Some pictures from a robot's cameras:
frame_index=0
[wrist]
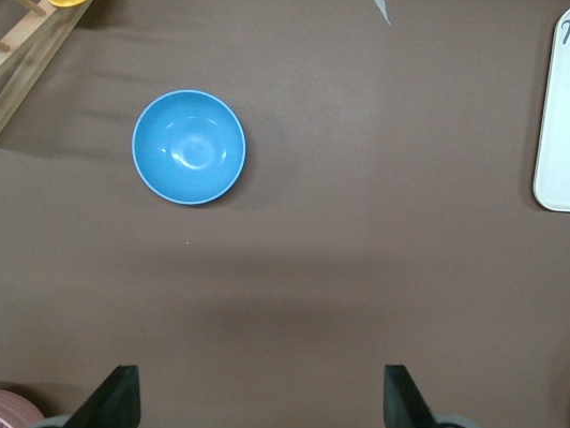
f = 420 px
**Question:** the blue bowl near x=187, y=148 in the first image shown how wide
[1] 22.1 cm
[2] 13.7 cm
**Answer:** [2] 13.7 cm

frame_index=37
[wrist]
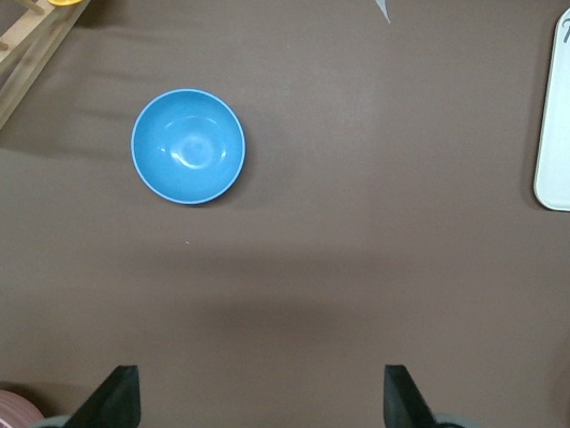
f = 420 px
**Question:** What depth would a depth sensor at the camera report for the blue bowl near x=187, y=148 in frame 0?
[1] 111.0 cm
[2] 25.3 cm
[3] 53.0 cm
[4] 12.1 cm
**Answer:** [3] 53.0 cm

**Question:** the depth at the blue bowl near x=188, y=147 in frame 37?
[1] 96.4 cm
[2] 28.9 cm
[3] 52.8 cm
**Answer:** [3] 52.8 cm

